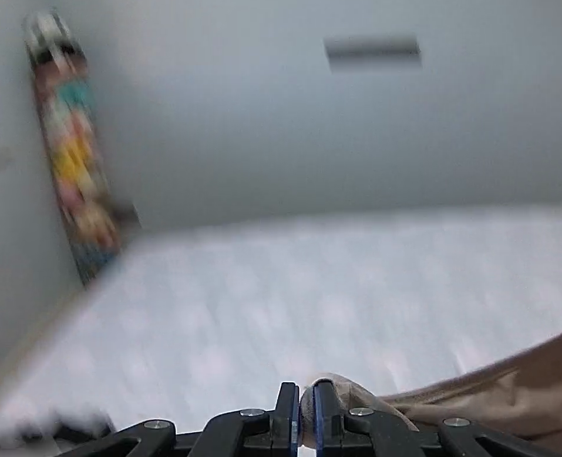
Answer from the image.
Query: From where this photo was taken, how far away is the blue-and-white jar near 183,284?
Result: Can't see any blue-and-white jar
Query: What is the Euclidean distance between pixel 36,217 and pixel 461,198?
Result: Approx. 198.3 cm
Query: camera distance: pixel 238,322 less than pixel 339,274? Return a boolean.
Result: True
